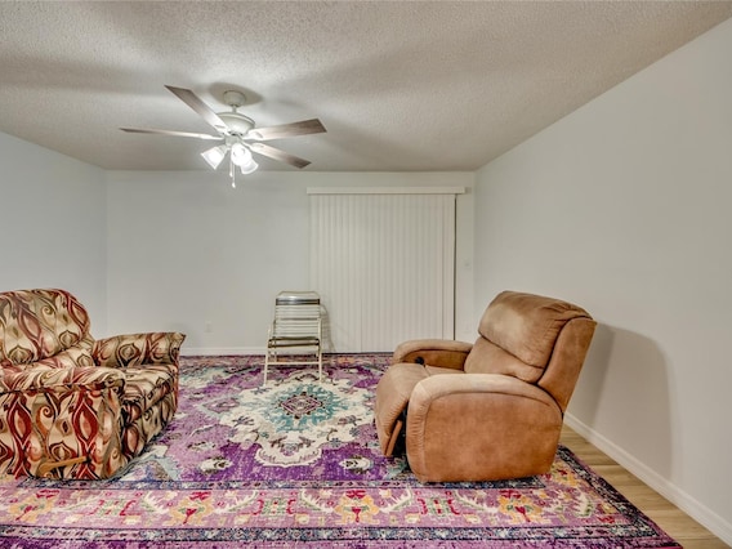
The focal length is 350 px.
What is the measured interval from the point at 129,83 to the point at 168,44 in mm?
573

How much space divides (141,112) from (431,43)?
204 cm

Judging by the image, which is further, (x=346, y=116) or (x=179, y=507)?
(x=346, y=116)

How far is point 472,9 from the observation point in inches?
55.9

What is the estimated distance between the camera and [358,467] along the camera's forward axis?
2.02 metres

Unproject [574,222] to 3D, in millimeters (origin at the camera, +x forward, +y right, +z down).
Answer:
(2490, 1498, -376)

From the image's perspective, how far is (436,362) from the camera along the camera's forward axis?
2635 mm

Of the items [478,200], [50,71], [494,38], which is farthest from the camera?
[478,200]

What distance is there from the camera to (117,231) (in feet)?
13.6

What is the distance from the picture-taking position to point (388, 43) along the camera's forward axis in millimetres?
1647

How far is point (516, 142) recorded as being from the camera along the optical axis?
3.16 m

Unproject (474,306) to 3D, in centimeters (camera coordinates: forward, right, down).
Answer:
(430, 135, 39)

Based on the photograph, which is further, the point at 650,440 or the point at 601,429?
the point at 601,429

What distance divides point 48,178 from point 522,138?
14.5ft

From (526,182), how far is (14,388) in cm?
378

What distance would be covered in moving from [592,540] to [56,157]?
196 inches

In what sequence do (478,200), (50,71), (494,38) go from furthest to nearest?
(478,200) > (50,71) > (494,38)

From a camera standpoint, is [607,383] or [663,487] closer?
[663,487]

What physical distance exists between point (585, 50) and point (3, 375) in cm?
341

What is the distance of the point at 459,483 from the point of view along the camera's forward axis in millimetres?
1866

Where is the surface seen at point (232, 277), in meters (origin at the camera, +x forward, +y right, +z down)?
(4.24, -1.61, 0.04)

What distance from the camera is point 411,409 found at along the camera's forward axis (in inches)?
71.4

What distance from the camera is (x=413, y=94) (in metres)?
2.17
